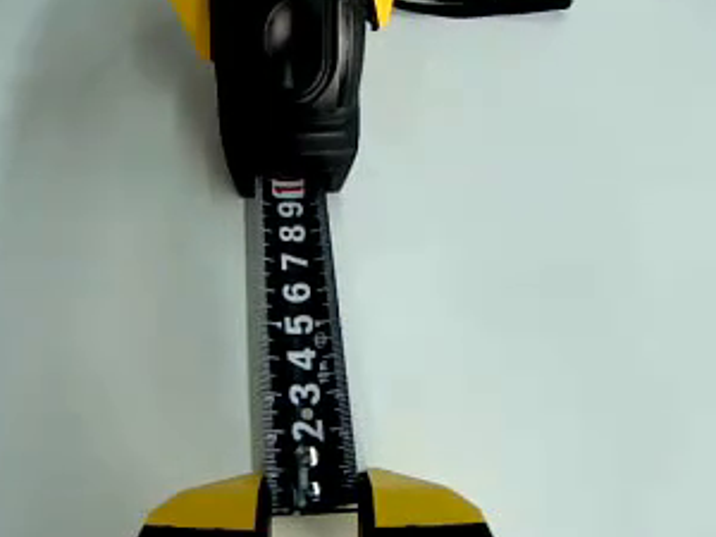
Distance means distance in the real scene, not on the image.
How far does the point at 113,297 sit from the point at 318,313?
66 millimetres

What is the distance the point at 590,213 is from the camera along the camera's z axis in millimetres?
182

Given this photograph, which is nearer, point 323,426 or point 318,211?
point 323,426

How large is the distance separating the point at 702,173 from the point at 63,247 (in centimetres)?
27.9

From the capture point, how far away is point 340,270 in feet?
0.52

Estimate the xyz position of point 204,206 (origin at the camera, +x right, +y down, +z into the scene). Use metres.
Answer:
(-0.052, -0.021, 0.165)

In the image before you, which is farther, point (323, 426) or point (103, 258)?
point (103, 258)

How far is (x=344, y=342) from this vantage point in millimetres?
149

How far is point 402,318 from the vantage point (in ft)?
0.51

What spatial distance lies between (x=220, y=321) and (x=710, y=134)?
0.851 feet

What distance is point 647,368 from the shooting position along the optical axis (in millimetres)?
155

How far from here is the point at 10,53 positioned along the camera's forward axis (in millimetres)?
193

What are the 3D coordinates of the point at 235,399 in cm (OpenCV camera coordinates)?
(-3.4, 3.8, 13.7)

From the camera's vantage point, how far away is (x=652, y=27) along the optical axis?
0.26 metres

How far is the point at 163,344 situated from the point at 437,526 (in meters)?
0.10

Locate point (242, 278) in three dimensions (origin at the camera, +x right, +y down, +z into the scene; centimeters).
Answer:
(-3.6, 0.3, 15.4)

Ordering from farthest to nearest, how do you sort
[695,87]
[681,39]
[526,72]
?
[681,39] > [695,87] > [526,72]

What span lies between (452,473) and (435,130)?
0.415 ft

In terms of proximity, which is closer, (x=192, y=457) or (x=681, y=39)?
(x=192, y=457)

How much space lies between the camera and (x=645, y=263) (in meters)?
0.17

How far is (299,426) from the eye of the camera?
125 millimetres

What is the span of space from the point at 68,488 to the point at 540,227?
0.18m

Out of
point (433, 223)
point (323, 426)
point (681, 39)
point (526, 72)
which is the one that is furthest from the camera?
point (681, 39)
